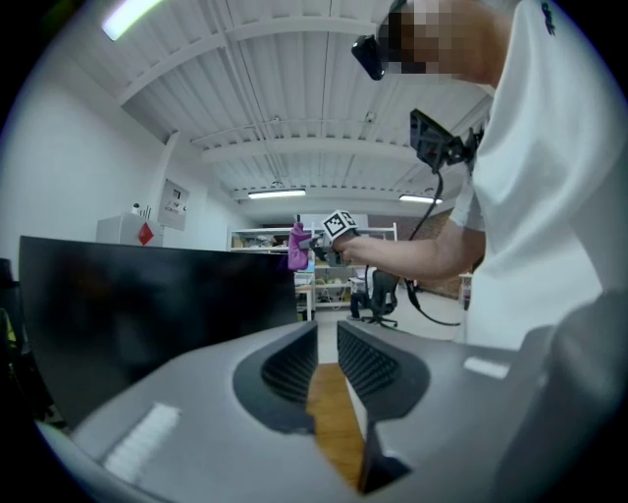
How far apart are the spot at pixel [346, 157] and the spot at pixel [366, 179] in real space, point to point in centimetres? Roughly is fine.
Answer: Approximately 82 cm.
If I'm looking through this camera, how far away is the spot at pixel [346, 157] in centimetres? Roughly is fine.
Answer: Close to 217 cm.
Camera-to-spot at pixel [291, 136] range in centimetres? Roughly is fine.
Answer: Maybe 171 cm.
How far is the spot at pixel [366, 179] from me, looking through this camera in centimetres? Roughly is fine.
Answer: I'd estimate 280 cm.
Determine the distance from the spot at pixel [288, 202] to the spot at pixel [193, 231]. (in centimetres) Roughly is fine.
Answer: Just about 218 cm.
What's the depth of the spot at pixel [205, 138] in this frame in centimetres? Roughly is fine.
Answer: Its depth is about 142 cm.
Which is nearer to the camera, would you say: the spot at pixel [304, 194] or the spot at pixel [288, 202]?
Answer: The spot at pixel [304, 194].
